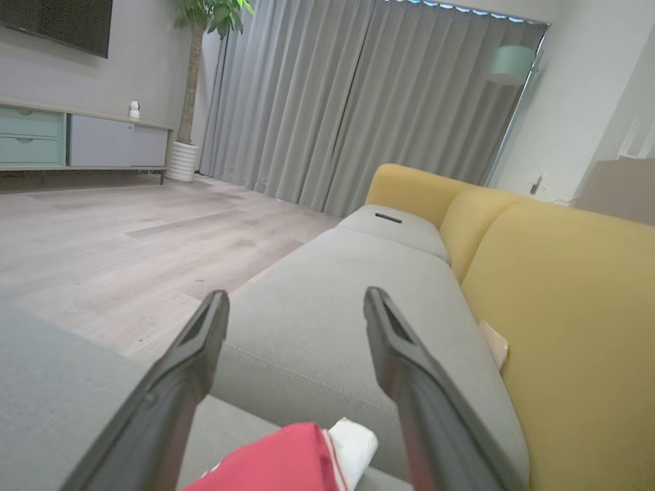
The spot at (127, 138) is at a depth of 2.37 meters.
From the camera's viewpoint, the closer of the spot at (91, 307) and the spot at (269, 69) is the spot at (91, 307).
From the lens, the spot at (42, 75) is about 2.01 meters away.
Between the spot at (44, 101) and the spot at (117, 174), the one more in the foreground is the spot at (44, 101).
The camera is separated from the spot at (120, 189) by 2.43 meters.
